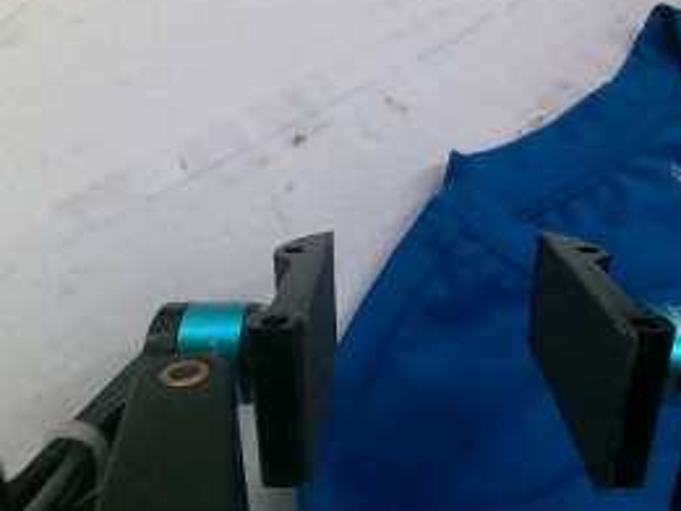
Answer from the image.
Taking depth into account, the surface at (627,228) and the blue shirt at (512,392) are 6.4 cm apart.
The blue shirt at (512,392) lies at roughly 12.3 cm from the camera.
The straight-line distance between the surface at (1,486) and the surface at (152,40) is 12.8 cm.
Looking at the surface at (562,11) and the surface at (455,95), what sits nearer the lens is the surface at (455,95).
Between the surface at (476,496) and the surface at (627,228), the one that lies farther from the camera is the surface at (627,228).
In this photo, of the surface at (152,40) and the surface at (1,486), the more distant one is the surface at (152,40).
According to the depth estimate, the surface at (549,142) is 16.3 cm from the camera.
